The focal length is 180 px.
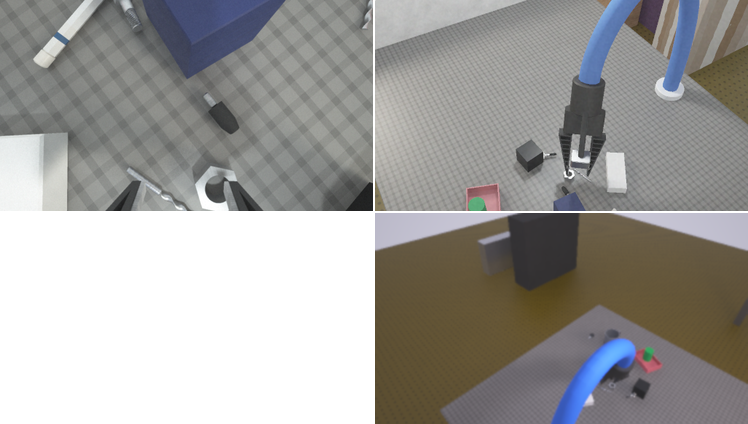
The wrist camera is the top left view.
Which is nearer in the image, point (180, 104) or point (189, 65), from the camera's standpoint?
point (189, 65)

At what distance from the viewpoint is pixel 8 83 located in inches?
5.14

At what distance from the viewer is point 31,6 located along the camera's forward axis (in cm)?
13.7

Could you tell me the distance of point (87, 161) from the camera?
126mm

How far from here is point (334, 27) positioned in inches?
5.62

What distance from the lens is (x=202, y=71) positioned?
0.136m

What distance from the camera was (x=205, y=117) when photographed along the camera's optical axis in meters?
0.132

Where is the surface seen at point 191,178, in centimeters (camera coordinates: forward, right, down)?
(12.7, 0.3, 5.0)

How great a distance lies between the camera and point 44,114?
129mm

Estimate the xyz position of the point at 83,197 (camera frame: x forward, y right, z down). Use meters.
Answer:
(0.124, -0.070, 0.062)

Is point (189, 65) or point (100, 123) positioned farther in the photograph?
point (100, 123)

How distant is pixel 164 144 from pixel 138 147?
18 millimetres

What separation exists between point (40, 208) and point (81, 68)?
0.091 metres

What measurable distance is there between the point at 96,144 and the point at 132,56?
0.068 m

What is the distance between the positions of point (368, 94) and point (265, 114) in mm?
79

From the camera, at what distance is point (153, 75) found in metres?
0.134

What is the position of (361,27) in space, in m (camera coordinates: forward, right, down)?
(0.143, 0.134, -0.060)

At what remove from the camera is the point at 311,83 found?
0.451 ft

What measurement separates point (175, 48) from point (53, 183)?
0.110 m

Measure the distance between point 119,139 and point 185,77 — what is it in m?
0.065
